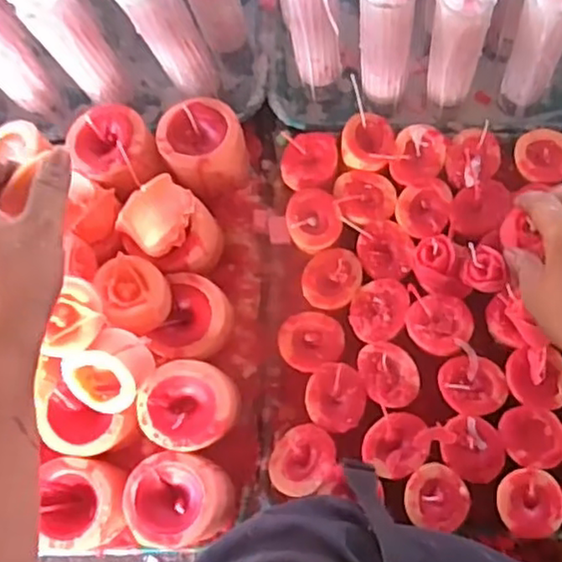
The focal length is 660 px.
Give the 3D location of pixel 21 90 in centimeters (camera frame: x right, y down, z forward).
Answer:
(-21.5, -16.0, 60.5)

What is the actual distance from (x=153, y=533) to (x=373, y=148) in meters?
0.351

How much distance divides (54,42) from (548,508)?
509mm

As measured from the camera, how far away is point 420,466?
19.42 inches

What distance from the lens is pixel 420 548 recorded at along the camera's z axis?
396mm

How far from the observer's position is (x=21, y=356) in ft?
1.202

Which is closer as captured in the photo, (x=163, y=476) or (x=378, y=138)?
(x=163, y=476)

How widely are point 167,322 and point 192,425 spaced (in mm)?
86

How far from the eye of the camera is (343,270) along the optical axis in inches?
21.17

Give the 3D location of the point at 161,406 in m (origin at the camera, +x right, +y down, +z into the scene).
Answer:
(-0.088, 0.095, 0.511)

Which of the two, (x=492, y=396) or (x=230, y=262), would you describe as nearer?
(x=492, y=396)

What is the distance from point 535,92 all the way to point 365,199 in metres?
0.174

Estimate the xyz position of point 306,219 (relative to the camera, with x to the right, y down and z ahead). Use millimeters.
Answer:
(23, -51, 555)

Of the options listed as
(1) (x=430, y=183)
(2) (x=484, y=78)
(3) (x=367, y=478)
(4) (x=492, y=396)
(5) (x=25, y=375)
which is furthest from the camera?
(2) (x=484, y=78)

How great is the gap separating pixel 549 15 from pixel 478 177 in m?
0.136

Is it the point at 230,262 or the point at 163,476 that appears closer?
the point at 163,476

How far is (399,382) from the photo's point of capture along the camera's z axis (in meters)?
0.509

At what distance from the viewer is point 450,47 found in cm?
49.9

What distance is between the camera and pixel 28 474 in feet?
1.174

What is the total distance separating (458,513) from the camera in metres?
0.478

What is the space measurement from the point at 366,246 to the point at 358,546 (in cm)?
24.9

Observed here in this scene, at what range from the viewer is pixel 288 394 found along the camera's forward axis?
55.2 cm

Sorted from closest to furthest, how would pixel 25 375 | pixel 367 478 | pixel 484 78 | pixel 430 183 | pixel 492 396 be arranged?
pixel 25 375
pixel 367 478
pixel 492 396
pixel 430 183
pixel 484 78
